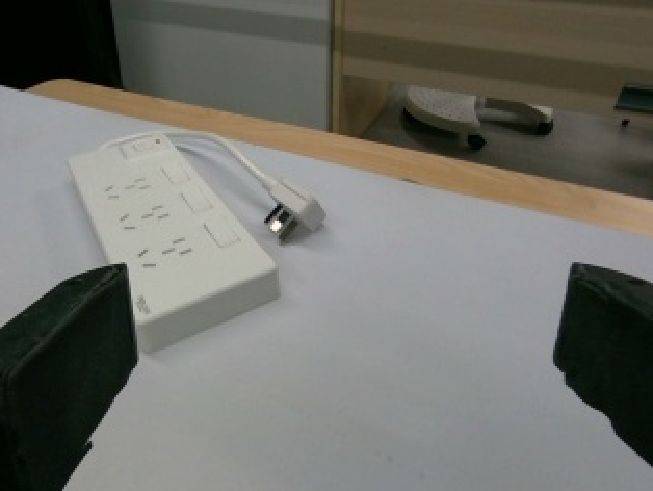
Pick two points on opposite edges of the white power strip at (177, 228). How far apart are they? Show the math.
Actual size ~ 8.2 cm
Edge pixels: (106, 256), (226, 209)
Apparent size = sqrt((226 - 106)**2 + (256 - 209)**2) = 129 px
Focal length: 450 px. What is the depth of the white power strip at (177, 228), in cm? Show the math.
Distance from the camera = focal length * actual size / apparent size = 450 * 8.2 / 129 = 28.6 cm
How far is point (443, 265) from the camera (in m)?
0.303
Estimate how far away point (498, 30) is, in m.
1.224
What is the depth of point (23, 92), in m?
0.557
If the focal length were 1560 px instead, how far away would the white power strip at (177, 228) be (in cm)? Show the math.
Distance from the camera = focal length * actual size / apparent size = 1560 * 8.2 / 129 = 99.2 cm
